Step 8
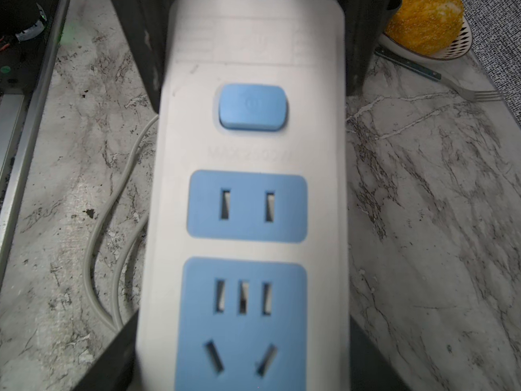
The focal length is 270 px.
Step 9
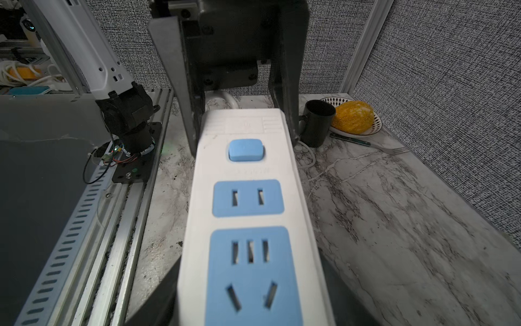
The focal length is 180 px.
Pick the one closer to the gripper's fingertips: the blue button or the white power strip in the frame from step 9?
the white power strip
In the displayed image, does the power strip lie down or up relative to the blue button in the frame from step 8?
down
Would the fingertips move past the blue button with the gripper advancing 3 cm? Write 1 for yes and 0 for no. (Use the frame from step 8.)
1
